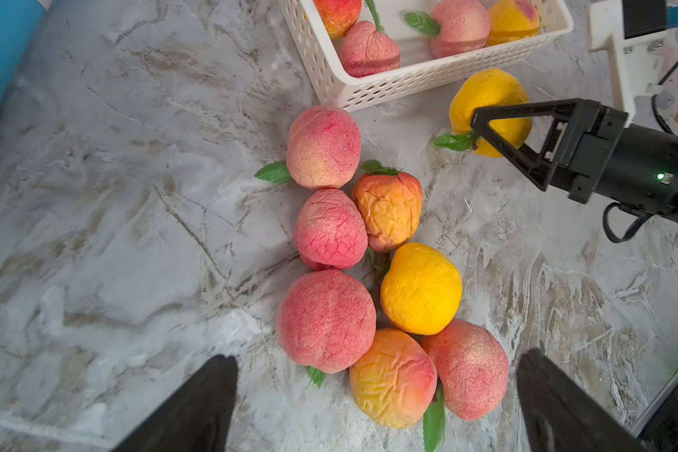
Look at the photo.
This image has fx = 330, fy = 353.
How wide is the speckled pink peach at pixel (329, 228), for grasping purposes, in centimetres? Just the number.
5.4
